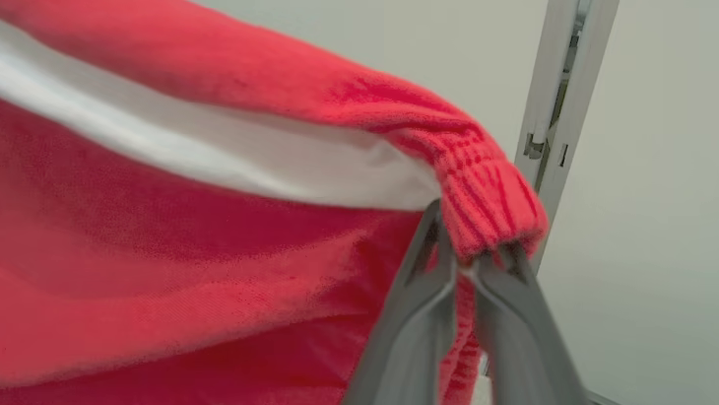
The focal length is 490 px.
Report the depth value at the point at 271,318. (Unit: centimeters) Number only.
Answer:
16.0
Report the depth value at the garment @ 113,291. (Unit: centimeters) Number only.
Answer:
19.1
Report the depth value at the point at 198,293. (Unit: centimeters) Number only.
Answer:
17.8
